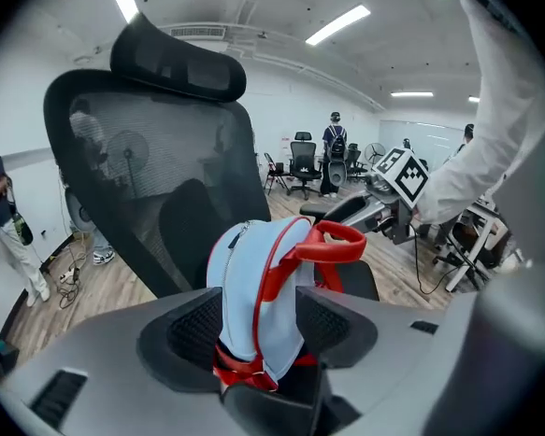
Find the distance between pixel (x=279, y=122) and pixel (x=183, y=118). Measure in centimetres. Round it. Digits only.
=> 352
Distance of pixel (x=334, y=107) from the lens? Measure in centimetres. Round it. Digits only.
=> 339
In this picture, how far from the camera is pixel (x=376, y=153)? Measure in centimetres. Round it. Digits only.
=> 439
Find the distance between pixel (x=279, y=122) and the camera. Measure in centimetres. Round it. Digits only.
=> 305
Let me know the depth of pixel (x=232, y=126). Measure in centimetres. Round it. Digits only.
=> 37
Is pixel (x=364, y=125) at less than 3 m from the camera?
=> No.
